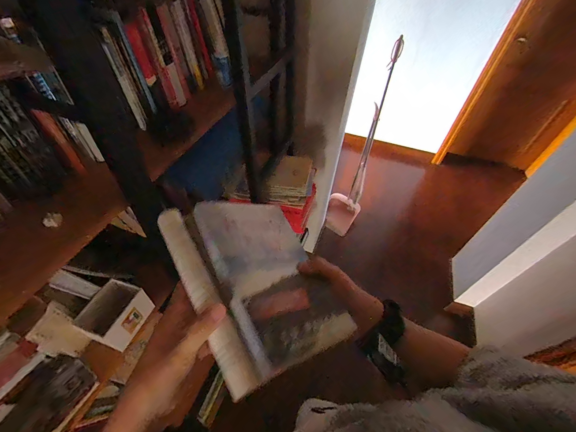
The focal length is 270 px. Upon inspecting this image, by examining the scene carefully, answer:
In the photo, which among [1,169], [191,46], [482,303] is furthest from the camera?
[482,303]

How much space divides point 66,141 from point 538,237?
5.375 ft

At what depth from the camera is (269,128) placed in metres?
1.016

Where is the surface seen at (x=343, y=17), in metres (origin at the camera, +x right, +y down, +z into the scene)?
(0.167, -0.600, 0.818)

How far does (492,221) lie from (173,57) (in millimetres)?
1875

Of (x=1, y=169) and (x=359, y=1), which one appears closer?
(x=1, y=169)

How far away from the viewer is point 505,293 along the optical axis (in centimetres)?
139.9

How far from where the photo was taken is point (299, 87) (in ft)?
3.304

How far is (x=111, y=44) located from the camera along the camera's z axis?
524 mm

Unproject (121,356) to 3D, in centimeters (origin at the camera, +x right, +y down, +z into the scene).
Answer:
(-38.5, 32.5, 62.5)

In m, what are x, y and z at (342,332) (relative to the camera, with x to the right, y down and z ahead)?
(0.058, 0.124, 0.289)

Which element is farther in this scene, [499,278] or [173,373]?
[499,278]

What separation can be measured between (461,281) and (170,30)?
2.259 m

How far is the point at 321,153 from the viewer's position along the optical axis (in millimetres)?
1201

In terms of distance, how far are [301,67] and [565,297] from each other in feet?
4.989

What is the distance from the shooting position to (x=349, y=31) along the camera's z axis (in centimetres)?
83.4

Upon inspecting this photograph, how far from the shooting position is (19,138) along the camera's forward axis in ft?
1.377

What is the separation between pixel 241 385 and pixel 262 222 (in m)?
0.189

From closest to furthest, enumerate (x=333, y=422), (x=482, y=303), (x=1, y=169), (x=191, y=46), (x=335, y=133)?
(x=333, y=422), (x=1, y=169), (x=191, y=46), (x=335, y=133), (x=482, y=303)

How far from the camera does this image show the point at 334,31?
2.791ft

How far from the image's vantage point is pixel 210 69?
0.785 metres

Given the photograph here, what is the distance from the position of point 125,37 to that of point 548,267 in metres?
1.711
